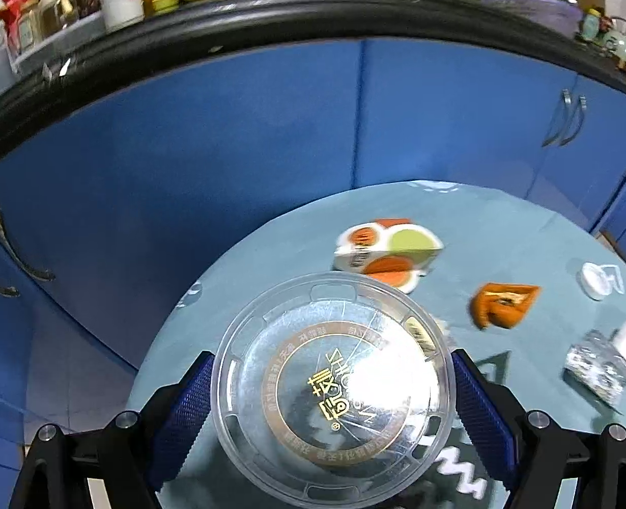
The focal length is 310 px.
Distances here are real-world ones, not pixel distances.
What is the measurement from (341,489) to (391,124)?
292 mm

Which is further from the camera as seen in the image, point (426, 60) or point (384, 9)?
point (426, 60)

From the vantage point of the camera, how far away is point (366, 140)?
0.287m

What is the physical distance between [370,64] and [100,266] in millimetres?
312

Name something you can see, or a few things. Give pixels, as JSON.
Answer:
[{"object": "clear plastic lid", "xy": [332, 399]}]

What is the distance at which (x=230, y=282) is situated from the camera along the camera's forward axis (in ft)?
0.801

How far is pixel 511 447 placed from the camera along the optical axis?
57 mm

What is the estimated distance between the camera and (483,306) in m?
0.202

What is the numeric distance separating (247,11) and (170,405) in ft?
0.744

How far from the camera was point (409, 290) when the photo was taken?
0.734ft

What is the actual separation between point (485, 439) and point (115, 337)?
17.02 inches

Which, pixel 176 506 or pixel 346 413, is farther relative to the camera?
pixel 176 506

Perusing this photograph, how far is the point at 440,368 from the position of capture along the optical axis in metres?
0.105

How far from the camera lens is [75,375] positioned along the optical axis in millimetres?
380

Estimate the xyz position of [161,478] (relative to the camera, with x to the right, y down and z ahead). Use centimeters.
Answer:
(-4.2, 5.8, 6.1)

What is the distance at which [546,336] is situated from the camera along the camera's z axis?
7.66 inches

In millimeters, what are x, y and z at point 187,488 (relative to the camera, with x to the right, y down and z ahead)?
(-80, 140, 142)

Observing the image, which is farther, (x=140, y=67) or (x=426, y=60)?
(x=426, y=60)
